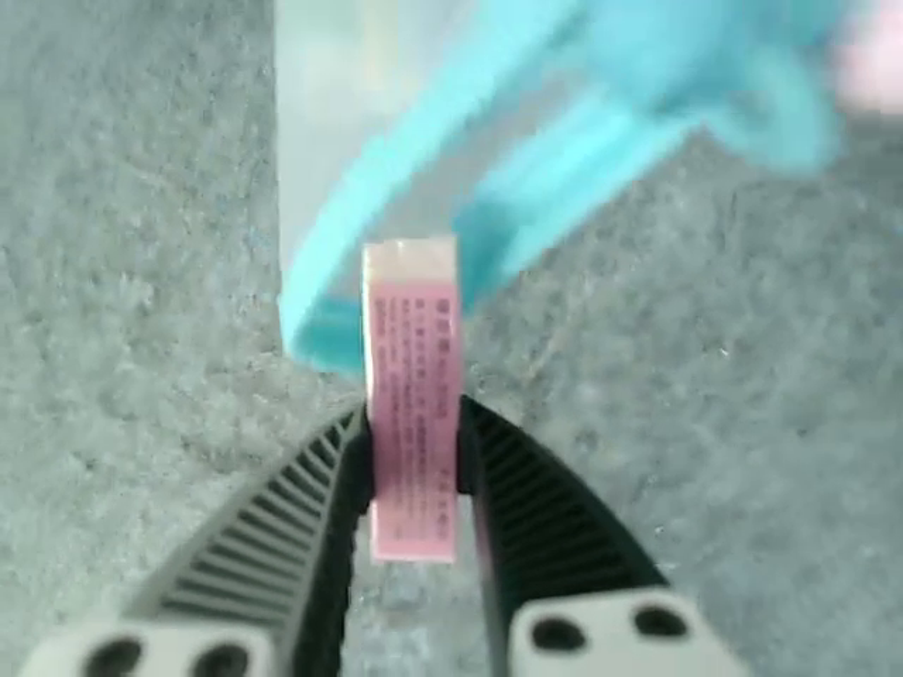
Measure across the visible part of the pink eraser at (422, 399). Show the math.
Physical size ≈ 1.7 cm
Endpoints: (367, 399), (459, 399)
Size in the image = 459 - 367 = 92 px
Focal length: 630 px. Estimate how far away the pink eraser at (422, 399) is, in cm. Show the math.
Distance = focal length * physical size / size in the image = 630 * 1.7 / 92 = 11.6 cm
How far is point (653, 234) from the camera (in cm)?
19.9
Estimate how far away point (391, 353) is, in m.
0.118
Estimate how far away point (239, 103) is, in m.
0.226
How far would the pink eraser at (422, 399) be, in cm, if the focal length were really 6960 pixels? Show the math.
Distance = focal length * physical size / size in the image = 6960 * 1.7 / 92 = 128.6 cm
